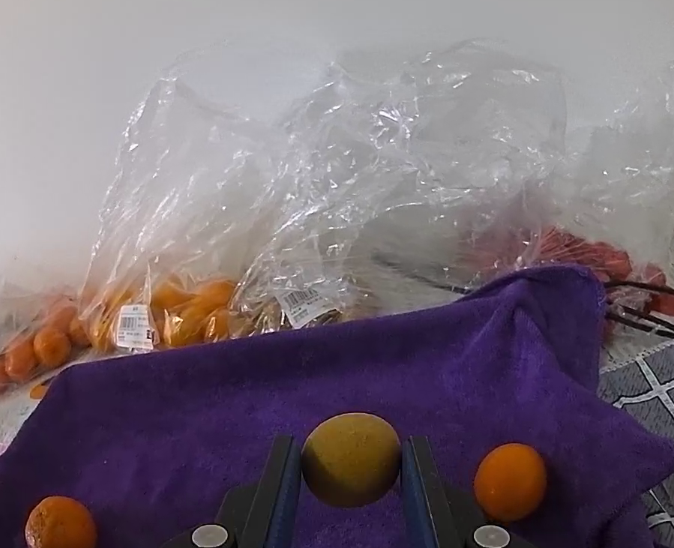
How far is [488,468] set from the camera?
0.555 ft

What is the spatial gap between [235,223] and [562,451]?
295 millimetres

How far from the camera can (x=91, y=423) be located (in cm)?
27.4

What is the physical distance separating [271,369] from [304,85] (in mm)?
250

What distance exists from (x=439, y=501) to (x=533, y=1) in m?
0.423

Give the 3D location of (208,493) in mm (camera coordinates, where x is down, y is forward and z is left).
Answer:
(113, 215, 68)

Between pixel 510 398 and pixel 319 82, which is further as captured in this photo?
pixel 319 82

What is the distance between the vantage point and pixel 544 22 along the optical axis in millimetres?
347

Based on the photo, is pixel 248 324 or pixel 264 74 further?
pixel 264 74

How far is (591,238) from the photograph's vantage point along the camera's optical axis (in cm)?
32.6

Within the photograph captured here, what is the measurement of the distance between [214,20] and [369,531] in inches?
16.20

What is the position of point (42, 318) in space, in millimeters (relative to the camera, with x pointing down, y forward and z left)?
(36, 406, 304)

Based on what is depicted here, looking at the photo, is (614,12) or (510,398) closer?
(510,398)

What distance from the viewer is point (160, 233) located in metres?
0.375

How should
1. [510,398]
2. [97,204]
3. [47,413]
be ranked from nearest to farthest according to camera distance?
1. [510,398]
2. [47,413]
3. [97,204]

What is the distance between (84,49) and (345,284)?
0.358 m

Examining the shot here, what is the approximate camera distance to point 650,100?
0.303 m

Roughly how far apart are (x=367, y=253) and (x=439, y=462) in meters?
0.148

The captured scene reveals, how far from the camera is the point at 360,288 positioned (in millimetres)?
312

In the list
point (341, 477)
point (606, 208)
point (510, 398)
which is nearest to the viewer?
point (341, 477)

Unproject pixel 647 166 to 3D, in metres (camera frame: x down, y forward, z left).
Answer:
(-0.096, 0.309, -0.250)

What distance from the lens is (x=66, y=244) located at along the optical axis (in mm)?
459

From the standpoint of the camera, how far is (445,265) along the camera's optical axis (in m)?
0.305
